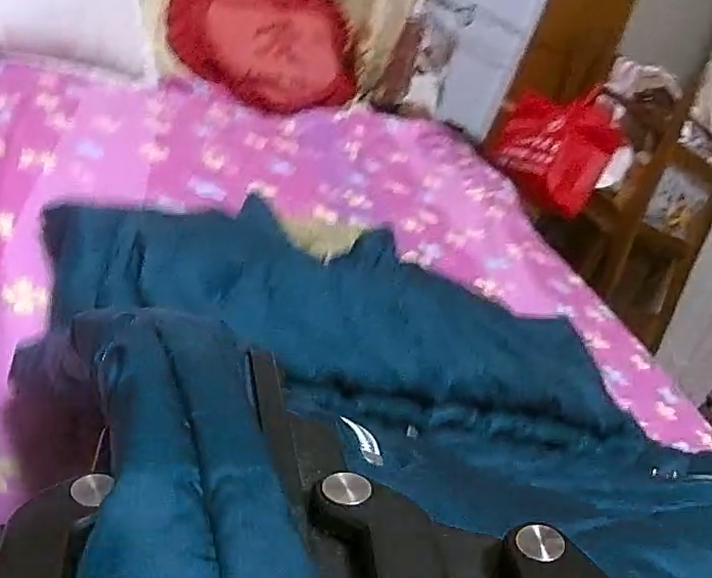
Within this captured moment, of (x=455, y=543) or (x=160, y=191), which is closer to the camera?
(x=455, y=543)

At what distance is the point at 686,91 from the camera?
1.600 meters

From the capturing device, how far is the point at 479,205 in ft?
3.802

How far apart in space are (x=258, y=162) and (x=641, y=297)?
1.417m

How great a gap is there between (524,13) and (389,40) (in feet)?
1.837

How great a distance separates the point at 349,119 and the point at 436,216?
412 millimetres

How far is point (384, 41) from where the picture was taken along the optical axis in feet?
4.570

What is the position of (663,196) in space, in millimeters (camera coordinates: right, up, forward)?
(881, 229, 1625)

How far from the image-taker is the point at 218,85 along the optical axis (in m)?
1.252

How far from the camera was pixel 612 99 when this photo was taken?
1659 millimetres

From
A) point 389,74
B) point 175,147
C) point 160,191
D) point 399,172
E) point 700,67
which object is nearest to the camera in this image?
point 160,191

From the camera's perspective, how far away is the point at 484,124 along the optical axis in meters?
1.852

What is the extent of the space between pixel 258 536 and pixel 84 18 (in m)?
1.069

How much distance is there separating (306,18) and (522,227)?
2.233ft

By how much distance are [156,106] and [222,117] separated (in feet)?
0.439

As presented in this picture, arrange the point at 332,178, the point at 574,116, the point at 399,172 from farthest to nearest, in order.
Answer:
the point at 574,116
the point at 399,172
the point at 332,178

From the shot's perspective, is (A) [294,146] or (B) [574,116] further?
(B) [574,116]

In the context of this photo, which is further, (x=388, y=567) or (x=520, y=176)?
(x=520, y=176)

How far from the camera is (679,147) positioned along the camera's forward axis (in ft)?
5.025

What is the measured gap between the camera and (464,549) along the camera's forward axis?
8.3 centimetres

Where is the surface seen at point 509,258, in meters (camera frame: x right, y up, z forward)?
(0.256, 0.046, 1.025)

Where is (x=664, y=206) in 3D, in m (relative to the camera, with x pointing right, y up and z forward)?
(0.895, 0.206, 1.648)

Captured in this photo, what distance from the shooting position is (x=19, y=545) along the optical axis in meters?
0.067
